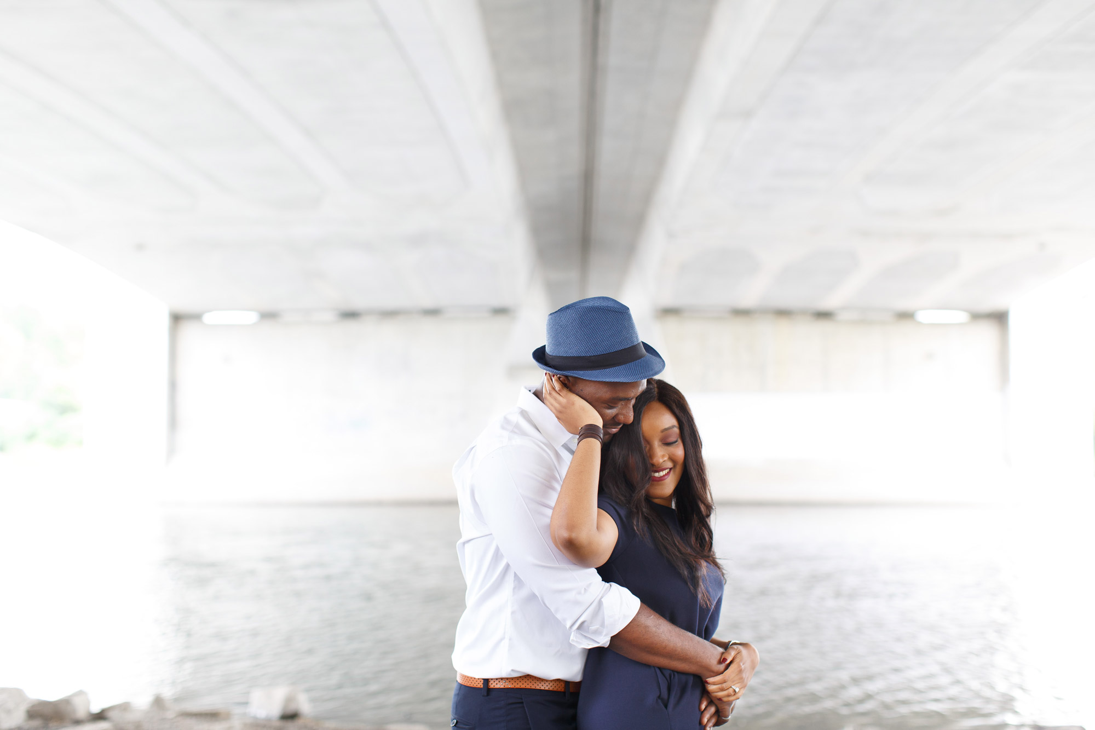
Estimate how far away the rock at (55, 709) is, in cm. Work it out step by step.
Opposite edges: (26, 714), (89, 704)
Actual span: about 38.6 cm
Apparent span = sqrt((89 - 26)^2 + (714 - 704)^2) = 64 px
Focal length: about 790 px
Depth = focal length * actual span / apparent span = 790 * 38.6 / 64 = 476.5 cm
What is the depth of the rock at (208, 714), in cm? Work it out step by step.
Opposite edges: (178, 714), (231, 714)
Actual span: about 33.7 cm
Apparent span = 231 - 178 = 53 px
Depth = focal length * actual span / apparent span = 790 * 33.7 / 53 = 502.3 cm
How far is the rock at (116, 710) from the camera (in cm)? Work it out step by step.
Opposite edges: (92, 714), (135, 710)
Actual span: about 27.7 cm
Apparent span = sqrt((135 - 92)^2 + (714 - 710)^2) = 43 px
Depth = focal length * actual span / apparent span = 790 * 27.7 / 43 = 508.9 cm
